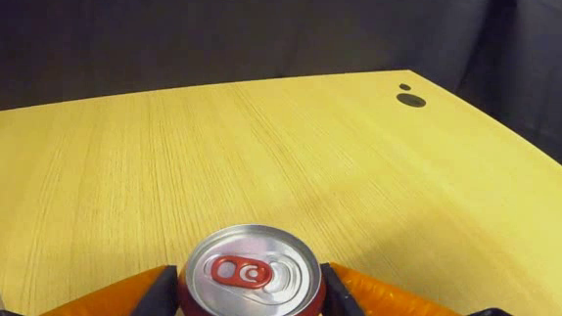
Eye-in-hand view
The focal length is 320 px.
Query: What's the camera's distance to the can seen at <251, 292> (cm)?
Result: Looks like 11.4 centimeters.
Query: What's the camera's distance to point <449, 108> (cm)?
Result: Looks like 53.1 centimeters.
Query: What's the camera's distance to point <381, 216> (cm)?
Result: Looks like 30.3 centimeters.
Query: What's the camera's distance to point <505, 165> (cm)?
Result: Looks like 39.2 centimeters.
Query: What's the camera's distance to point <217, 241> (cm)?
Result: Looks like 12.8 centimeters.
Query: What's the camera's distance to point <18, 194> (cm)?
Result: Looks like 25.2 centimeters.
